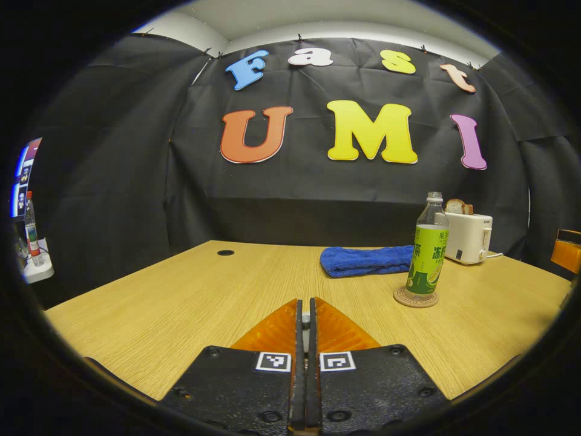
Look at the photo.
In this image, the depth of point column 361, row 340 is roughly 8 centimeters.
The z-distance from the camera to point column 332, row 146 is 62 centimeters.
Along the camera's viewing axis, point column 440, row 114 is 50 centimeters out.
